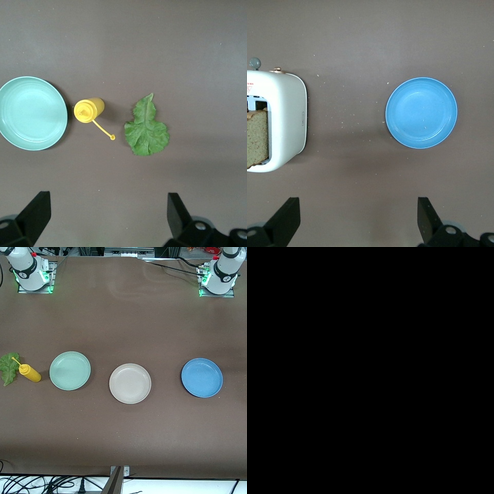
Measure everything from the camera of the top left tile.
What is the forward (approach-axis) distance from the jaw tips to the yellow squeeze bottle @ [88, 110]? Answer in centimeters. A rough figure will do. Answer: 24 centimeters
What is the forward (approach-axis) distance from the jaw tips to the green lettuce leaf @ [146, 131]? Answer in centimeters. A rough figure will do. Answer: 38 centimeters
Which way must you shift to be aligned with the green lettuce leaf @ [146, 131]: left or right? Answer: right
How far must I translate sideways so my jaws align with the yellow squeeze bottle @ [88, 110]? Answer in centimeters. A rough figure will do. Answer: 6 centimeters to the left
